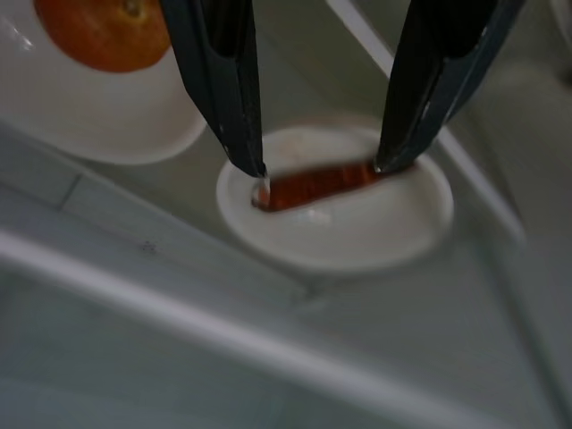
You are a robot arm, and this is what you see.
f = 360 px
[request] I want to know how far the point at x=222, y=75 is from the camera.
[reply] about 0.069 metres
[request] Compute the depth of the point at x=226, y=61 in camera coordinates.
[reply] about 0.067 metres
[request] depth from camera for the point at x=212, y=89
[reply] about 0.072 metres
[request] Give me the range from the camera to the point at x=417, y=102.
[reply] about 0.076 metres
